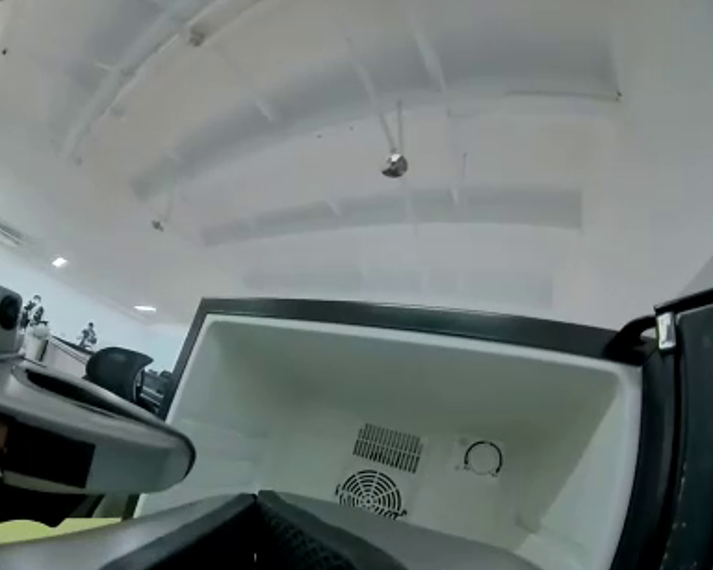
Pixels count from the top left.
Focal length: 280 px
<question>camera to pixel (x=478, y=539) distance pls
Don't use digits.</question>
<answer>Twenty-five centimetres.</answer>
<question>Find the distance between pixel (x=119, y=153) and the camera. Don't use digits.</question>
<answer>Two hundred sixty centimetres.</answer>
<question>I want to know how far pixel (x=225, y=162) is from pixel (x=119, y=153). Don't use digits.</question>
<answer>One hundred forty-four centimetres.</answer>
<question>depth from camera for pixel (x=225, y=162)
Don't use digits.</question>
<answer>Two hundred eighty-four centimetres.</answer>
